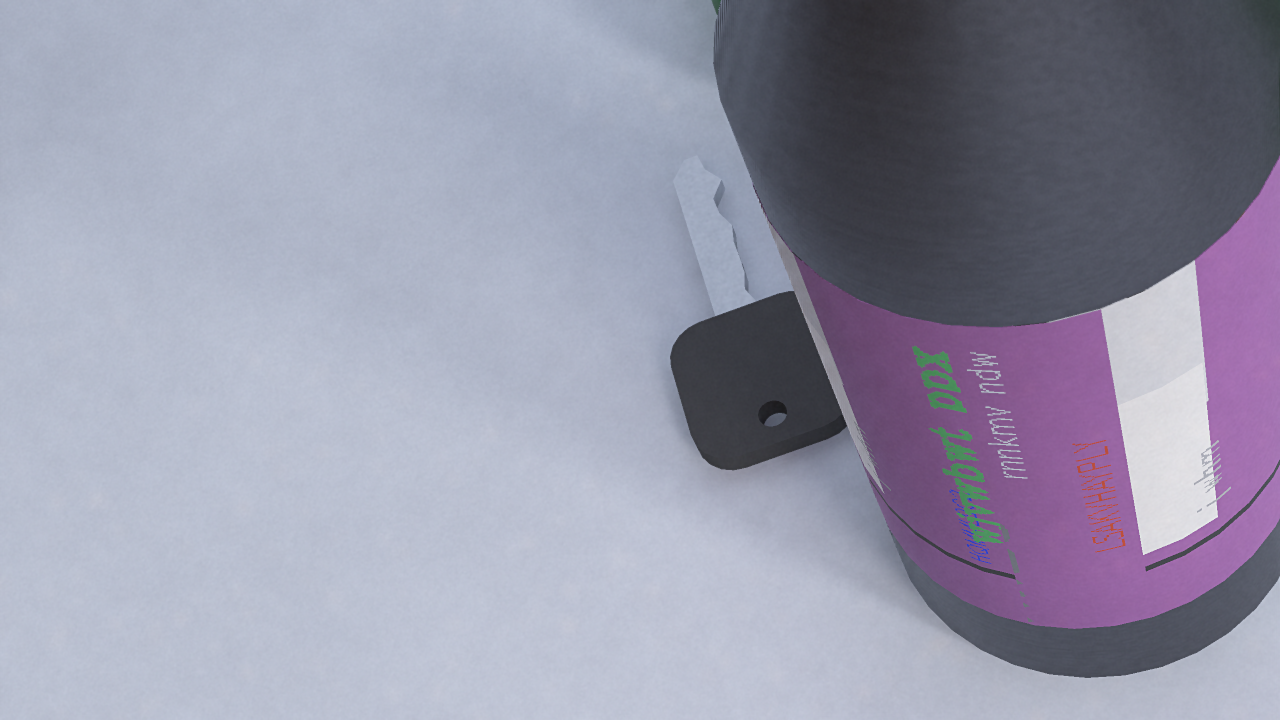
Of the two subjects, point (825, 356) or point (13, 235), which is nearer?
point (825, 356)

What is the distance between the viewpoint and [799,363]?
0.281 m

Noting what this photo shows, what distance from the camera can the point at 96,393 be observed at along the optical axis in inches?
12.52

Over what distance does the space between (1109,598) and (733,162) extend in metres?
0.102

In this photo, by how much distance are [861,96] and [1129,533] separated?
0.071m

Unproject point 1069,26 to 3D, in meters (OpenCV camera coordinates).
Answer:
(0.034, -0.026, 0.163)

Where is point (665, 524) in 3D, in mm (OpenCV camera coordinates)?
(3, 22, 278)

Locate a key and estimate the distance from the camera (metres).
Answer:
(744, 350), 0.285 metres

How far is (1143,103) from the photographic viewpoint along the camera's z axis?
0.168 metres

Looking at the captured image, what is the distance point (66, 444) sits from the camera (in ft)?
1.031

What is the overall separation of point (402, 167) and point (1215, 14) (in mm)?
177

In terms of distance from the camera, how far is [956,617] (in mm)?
253

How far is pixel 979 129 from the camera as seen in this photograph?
0.168 meters

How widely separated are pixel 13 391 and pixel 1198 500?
18.9 centimetres

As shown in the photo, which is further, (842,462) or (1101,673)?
(842,462)

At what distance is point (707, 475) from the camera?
28.0cm

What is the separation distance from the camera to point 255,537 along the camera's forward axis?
29.6cm

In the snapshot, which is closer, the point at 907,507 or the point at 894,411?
the point at 894,411
